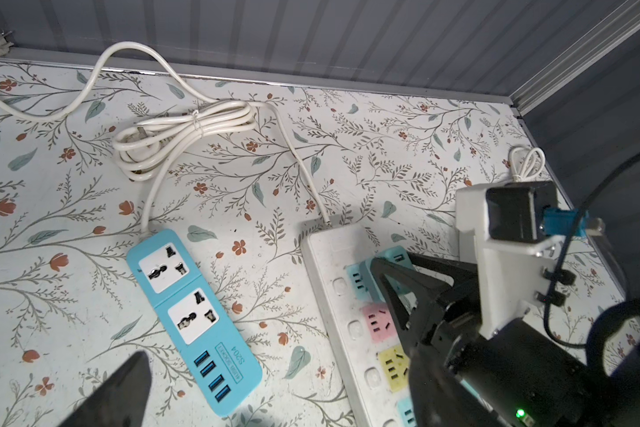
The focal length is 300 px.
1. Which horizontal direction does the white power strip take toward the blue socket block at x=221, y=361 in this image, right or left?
Left
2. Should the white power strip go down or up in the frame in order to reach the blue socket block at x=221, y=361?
Down
